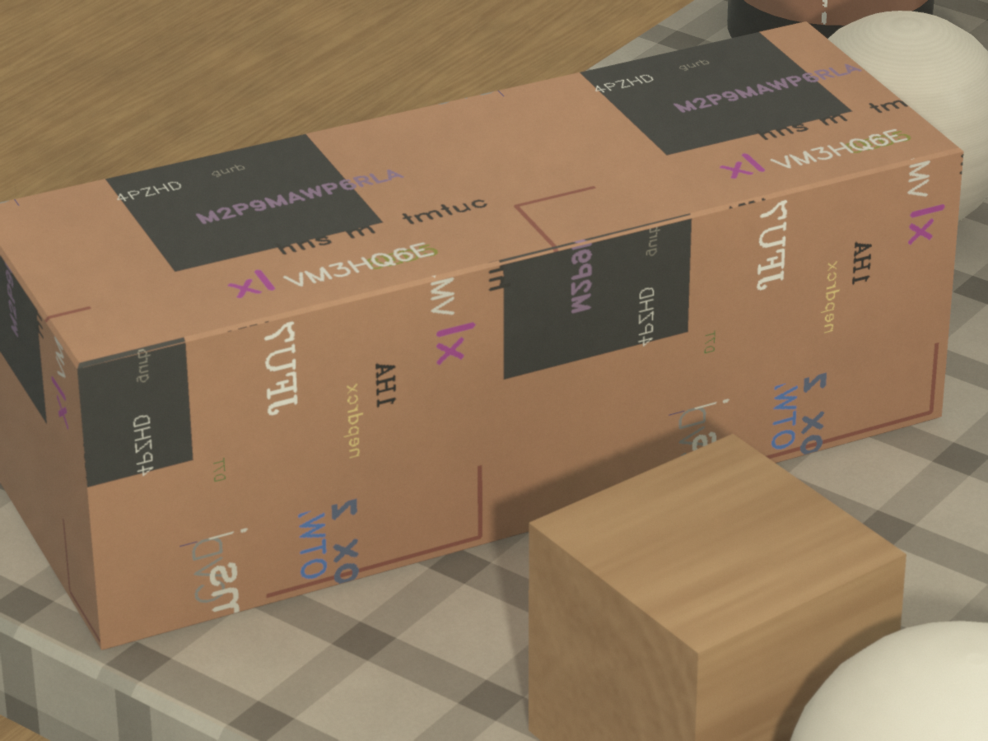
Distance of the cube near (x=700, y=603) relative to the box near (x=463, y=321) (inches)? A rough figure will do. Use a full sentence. The estimated distance from the cube near (x=700, y=603) to the box near (x=463, y=321) is 4 in.
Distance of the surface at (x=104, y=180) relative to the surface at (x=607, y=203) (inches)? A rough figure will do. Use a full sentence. The estimated distance from the surface at (x=104, y=180) to the surface at (x=607, y=203) is 4 in.
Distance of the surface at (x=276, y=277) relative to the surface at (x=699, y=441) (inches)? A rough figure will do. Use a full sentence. The estimated distance from the surface at (x=276, y=277) to the surface at (x=699, y=441) is 4 in.
